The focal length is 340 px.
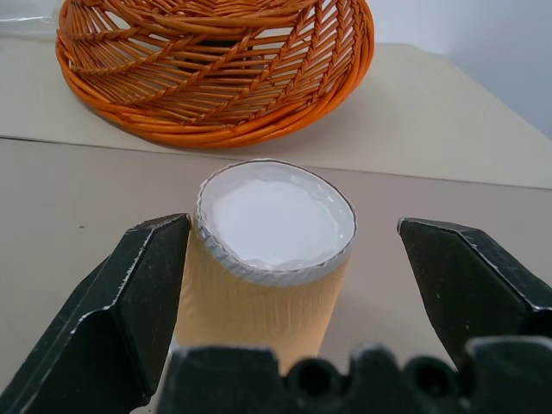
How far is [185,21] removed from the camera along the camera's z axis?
21.2 cm

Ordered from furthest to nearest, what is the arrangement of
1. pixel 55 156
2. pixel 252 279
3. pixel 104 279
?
pixel 55 156 > pixel 252 279 > pixel 104 279

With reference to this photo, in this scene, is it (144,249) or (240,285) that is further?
(240,285)

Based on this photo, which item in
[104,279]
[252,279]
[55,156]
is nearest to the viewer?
[104,279]

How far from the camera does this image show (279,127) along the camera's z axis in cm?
25.4

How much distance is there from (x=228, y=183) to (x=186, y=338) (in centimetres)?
5.5

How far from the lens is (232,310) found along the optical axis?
0.319 feet

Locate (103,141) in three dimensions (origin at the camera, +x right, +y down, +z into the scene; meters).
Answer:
(-0.120, -0.046, 0.243)

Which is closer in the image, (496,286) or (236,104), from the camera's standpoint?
(496,286)

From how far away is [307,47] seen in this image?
24.7 cm

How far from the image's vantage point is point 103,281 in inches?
2.40

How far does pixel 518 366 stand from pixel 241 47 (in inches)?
8.72

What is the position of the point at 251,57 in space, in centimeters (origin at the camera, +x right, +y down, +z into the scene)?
(-1.4, -10.4, 23.6)

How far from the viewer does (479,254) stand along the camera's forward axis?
0.068 metres

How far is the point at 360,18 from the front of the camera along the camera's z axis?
0.260 metres

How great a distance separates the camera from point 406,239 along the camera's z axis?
103mm

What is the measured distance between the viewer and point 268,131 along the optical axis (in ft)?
0.826

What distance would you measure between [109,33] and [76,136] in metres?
0.075

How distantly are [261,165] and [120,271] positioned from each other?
70 mm

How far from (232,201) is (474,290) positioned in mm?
68

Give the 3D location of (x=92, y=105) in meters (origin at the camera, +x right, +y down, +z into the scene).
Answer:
(-0.134, -0.075, 0.252)

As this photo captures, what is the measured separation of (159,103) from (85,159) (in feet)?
0.206

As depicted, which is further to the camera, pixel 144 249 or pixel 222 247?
pixel 222 247
